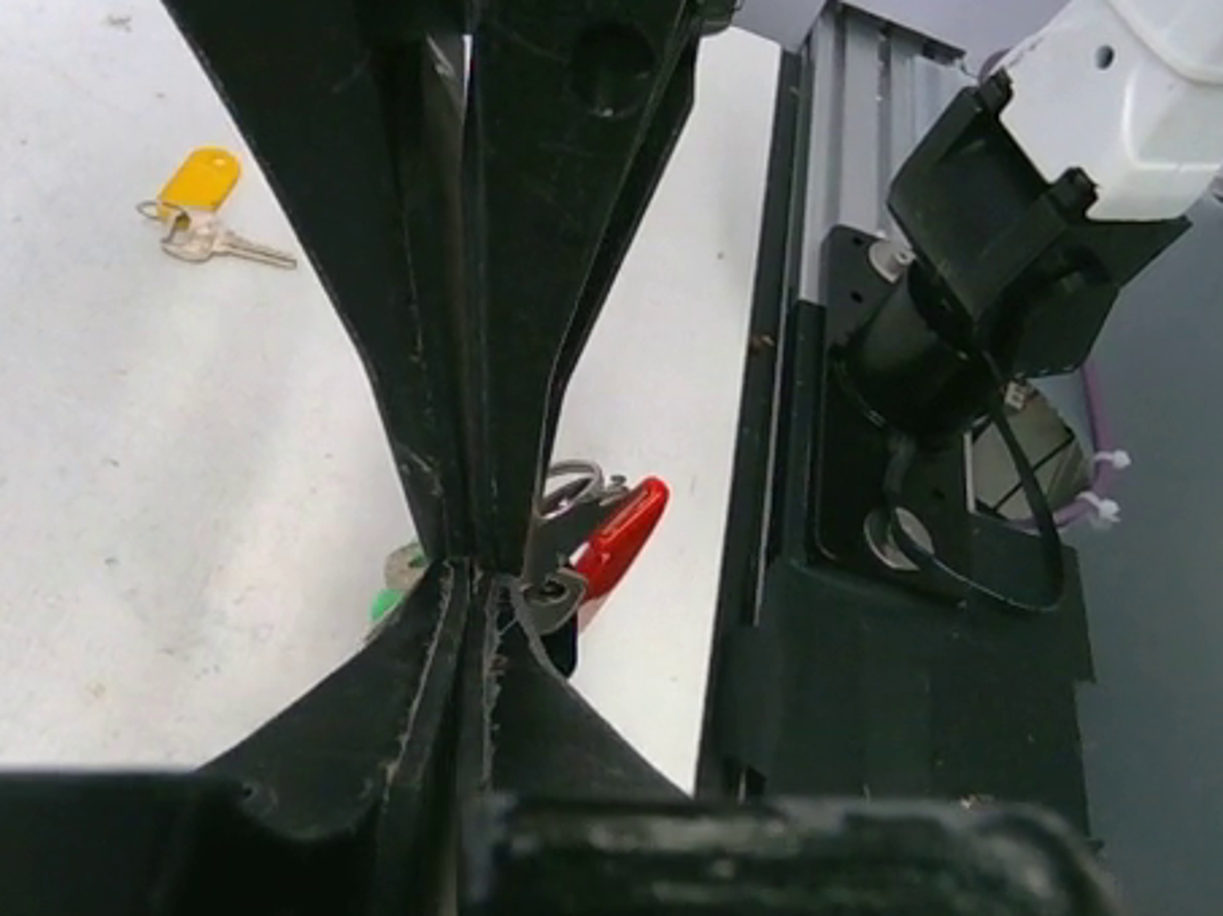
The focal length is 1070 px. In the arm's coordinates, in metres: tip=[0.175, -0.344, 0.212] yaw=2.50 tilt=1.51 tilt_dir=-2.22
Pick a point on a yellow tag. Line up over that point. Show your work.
Yellow tag: at (203, 182)
Going straight down, the gripper lands at: (471, 593)
Gap right in the picture ≈ -0.083 m
Gap up in the picture ≈ 0.280 m
Picture right, in the arm's axes = (cos(yaw), sin(yaw)) = (cos(2.50), sin(2.50)) = (-0.801, 0.598)
Picture up, in the arm's axes = (-sin(yaw), cos(yaw)) = (-0.598, -0.801)
Move = gap right × picture right + gap up × picture up = -0.083 × (-0.801, 0.598) + 0.280 × (-0.598, -0.801) = (-0.101, -0.274) m
Target = tip + move = (0.175, -0.344) + (-0.101, -0.274) = (0.074, -0.618) m
Distance to move = √((-0.101)² + (-0.274)²) = 0.292 m
Already lined up (within 0.02 m)? 0.292 ≥ 0.02, so no
